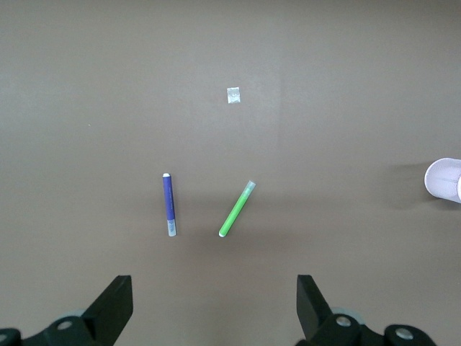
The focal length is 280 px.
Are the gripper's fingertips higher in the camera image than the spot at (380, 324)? yes
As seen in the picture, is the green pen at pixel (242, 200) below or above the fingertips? above
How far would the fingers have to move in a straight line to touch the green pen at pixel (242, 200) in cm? 41.2
